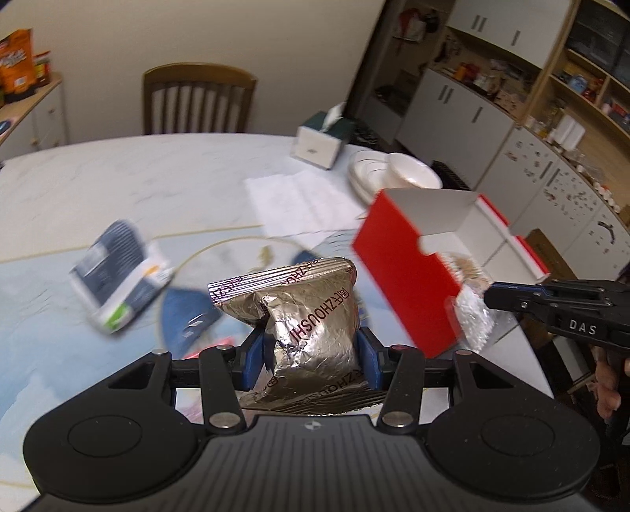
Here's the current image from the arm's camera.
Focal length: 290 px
I'm trying to tell which is farther from the camera, pixel <302, 331> or pixel <373, 312>.
=> Looks like pixel <373, 312>.
I'm trying to tell which is farther from the camera, pixel <88, 405> or pixel <399, 232>.
=> Looks like pixel <399, 232>.
I'm trying to tell which is farther from the camera, pixel <197, 207> or pixel <85, 231>.
=> Looks like pixel <197, 207>.
